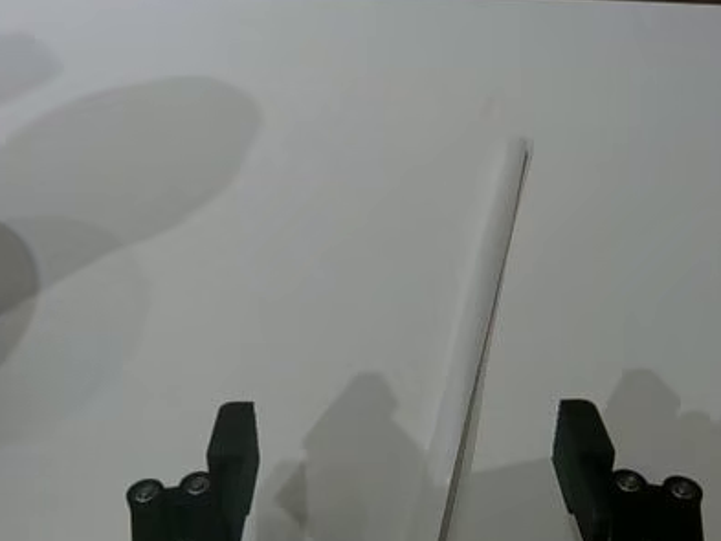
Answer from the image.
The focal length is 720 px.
camera to the spot at pixel (676,70) distance pls 33.1 cm, roughly.
Given the straw seen at (487,294) and the spot at pixel (415,455), return the one farther from the camera. The straw seen at (487,294) lies farther out.
ok so the spot at pixel (200,384) and the spot at pixel (483,198), which one is further away from the camera in this shot The spot at pixel (483,198), by depth.
How far does the spot at pixel (419,41) lie from the point of view of this shot? Depth: 34.6 cm.
How much extra distance from the camera does the spot at pixel (507,96) have compared with the spot at pixel (345,252)? It's 6.6 cm deeper.
